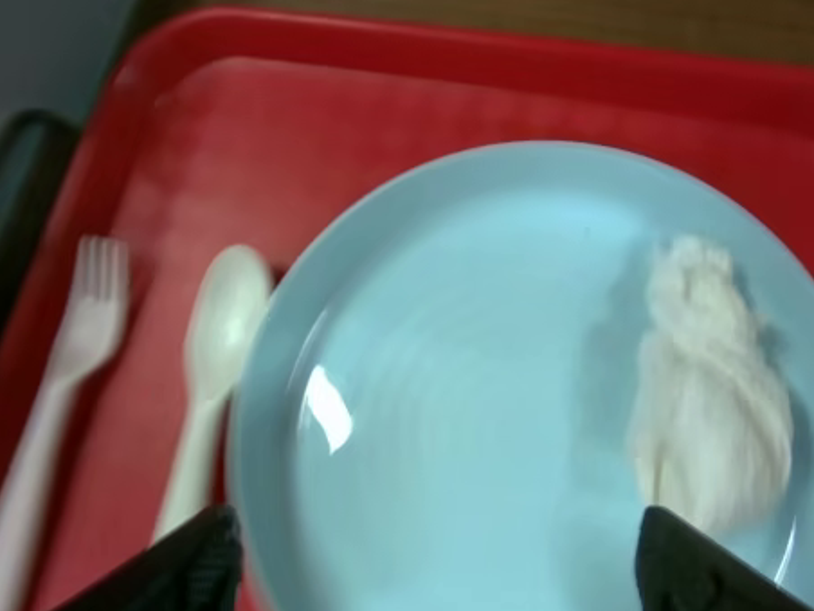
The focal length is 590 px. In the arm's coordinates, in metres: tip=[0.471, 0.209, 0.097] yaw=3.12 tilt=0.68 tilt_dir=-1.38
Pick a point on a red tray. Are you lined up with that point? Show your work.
Red tray: pixel (272, 110)
Going straight down, the gripper lands at: (486, 498)
Error right in the image ≈ -0.085 m
Error up in the image ≈ 0.148 m
Image right, in the arm's axes = (cos(yaw), sin(yaw)) = (cos(3.12), sin(3.12)) = (-1.000, 0.022)
Image up, in the arm's axes = (-sin(yaw), cos(yaw)) = (-0.022, -1.000)
Move = error right · image right + error up · image up = -0.085 · (-1.000, 0.022) + 0.148 · (-0.022, -1.000) = (0.082, -0.150) m
New position = tip + move = (0.471, 0.209) + (0.082, -0.150) = (0.553, 0.059) m
Length of the move = √(0.082² + (-0.150)²) = 0.171 m
Lined up (within 0.02 m)? 0.171 ≥ 0.02, so no
